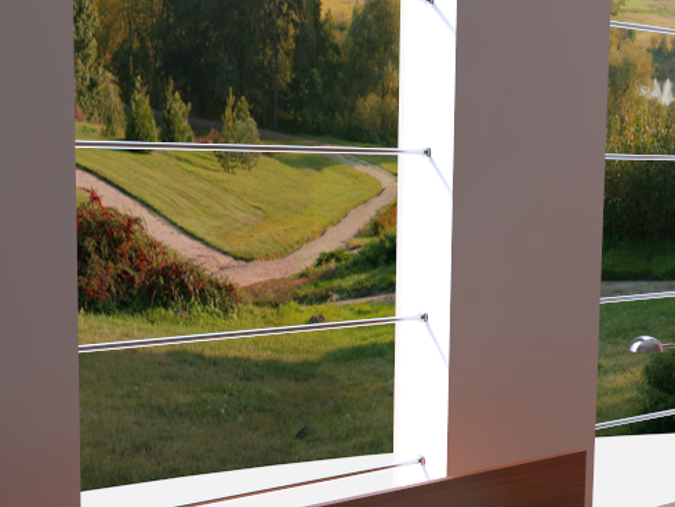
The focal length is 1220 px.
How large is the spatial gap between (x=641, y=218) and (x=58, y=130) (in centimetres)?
374

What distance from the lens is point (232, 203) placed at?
15.6 feet

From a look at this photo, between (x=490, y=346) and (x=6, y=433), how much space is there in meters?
1.16

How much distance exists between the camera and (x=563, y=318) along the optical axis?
2.96m

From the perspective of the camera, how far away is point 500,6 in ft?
9.05

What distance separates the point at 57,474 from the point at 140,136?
2509 millimetres

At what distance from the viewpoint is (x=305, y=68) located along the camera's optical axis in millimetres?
4843

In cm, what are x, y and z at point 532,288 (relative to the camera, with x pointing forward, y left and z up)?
(288, -46, -8)

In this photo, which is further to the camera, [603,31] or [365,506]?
[603,31]

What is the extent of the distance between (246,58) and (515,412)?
7.53ft

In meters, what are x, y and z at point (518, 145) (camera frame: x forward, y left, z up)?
(2.82, -0.42, 0.25)

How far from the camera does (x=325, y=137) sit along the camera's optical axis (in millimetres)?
4900

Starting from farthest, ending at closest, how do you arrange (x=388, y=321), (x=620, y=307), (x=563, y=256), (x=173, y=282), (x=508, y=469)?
(x=620, y=307)
(x=173, y=282)
(x=563, y=256)
(x=388, y=321)
(x=508, y=469)

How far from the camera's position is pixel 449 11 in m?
2.70

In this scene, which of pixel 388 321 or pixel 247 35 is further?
pixel 247 35

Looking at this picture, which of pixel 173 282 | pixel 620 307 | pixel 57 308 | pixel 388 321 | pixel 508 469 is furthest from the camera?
pixel 620 307

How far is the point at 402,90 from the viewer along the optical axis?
9.29 ft

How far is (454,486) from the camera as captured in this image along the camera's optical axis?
242 cm

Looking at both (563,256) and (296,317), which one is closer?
(563,256)

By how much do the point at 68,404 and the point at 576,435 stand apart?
1374 millimetres

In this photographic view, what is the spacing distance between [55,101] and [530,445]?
1.43 metres

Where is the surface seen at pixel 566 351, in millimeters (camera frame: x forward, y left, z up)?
(2975, -563, -241)

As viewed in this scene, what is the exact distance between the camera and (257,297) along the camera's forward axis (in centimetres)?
482
